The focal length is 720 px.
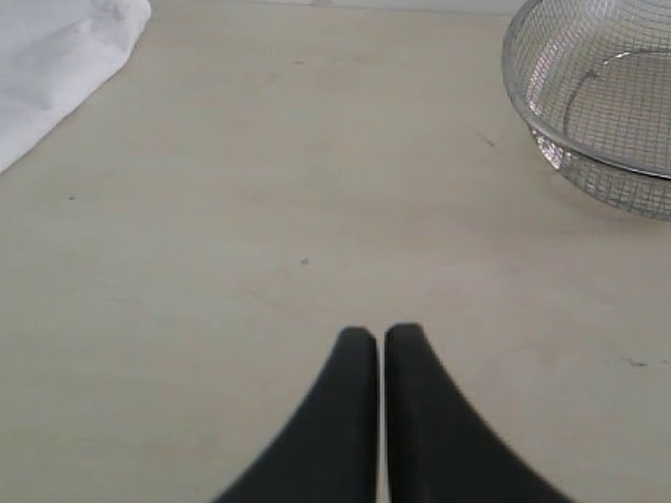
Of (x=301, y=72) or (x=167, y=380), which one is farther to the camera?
(x=301, y=72)

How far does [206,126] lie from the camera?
524 mm

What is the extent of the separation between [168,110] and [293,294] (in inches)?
8.98

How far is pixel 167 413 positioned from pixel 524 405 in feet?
0.523

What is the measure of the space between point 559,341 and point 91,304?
0.792ft

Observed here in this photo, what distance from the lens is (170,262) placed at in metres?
0.415

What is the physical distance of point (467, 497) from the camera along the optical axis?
2.79 inches

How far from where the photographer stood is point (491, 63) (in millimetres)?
571

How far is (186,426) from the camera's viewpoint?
0.333 m

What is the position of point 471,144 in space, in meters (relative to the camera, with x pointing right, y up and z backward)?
(0.093, 0.074, -0.485)

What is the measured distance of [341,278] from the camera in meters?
0.394

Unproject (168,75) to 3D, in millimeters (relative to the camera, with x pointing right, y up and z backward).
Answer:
(-136, 144, -590)

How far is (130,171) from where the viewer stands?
487 millimetres

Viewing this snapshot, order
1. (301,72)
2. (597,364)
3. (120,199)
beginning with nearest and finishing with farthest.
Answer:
(597,364)
(120,199)
(301,72)

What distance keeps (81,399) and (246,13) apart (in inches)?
17.40

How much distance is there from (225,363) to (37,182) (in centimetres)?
21.5

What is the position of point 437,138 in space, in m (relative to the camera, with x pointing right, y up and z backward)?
(0.071, 0.079, -0.493)

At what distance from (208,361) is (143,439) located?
0.151 feet

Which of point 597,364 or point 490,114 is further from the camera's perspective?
point 490,114

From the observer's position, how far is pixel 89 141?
1.701 feet

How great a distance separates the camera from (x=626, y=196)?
1.199ft

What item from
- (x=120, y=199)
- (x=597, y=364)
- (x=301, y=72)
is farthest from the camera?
(x=301, y=72)
